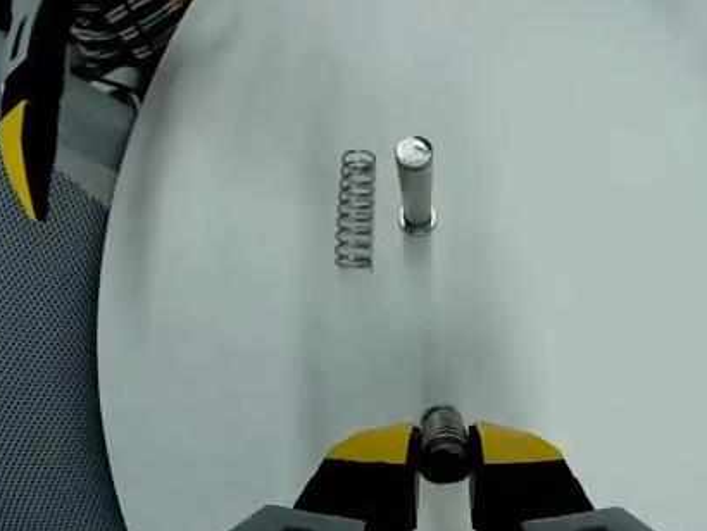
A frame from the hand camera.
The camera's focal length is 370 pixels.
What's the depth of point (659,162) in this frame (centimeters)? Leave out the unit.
14.6
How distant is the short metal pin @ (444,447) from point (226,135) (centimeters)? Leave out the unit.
19.2
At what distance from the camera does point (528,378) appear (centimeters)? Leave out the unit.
13.5
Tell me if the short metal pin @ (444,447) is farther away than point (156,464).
no
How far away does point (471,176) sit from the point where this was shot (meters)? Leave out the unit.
0.163
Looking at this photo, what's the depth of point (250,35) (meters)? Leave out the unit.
0.221
